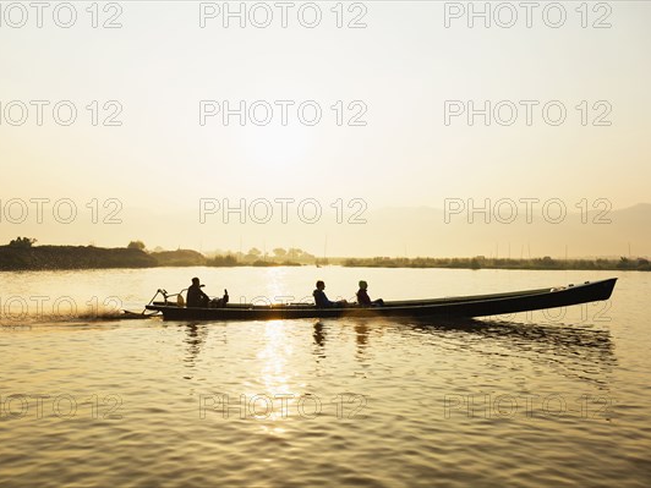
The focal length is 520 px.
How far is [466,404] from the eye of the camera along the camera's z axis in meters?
13.2

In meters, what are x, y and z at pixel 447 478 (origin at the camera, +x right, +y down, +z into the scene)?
(2.00, 3.86, 8.52)

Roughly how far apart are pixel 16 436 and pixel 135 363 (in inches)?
315

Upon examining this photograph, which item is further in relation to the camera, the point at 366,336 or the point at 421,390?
the point at 366,336

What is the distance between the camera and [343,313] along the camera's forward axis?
1128 inches

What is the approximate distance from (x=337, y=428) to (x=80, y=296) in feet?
160

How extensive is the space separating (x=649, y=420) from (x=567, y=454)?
3758 mm

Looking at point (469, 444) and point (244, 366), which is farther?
point (244, 366)

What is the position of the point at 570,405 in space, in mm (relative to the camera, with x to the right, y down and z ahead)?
(6221, 4104, 13214)

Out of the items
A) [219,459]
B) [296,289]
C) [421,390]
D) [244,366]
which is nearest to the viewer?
[219,459]

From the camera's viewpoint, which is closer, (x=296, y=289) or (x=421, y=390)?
(x=421, y=390)

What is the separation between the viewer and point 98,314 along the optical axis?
109 ft

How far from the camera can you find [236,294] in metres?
65.1

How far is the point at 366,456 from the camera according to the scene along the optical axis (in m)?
9.51

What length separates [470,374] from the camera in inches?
655

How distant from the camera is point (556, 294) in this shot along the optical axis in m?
26.6

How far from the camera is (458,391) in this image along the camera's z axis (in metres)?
14.4

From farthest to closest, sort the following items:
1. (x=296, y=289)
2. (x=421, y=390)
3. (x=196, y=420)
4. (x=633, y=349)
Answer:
(x=296, y=289)
(x=633, y=349)
(x=421, y=390)
(x=196, y=420)

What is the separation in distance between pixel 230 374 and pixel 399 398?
581 centimetres

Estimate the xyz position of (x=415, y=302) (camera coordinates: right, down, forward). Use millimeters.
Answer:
(5237, 3438, 30250)

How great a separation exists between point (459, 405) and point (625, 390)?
5615 mm

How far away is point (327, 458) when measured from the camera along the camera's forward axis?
9468mm

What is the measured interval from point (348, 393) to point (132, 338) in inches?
568
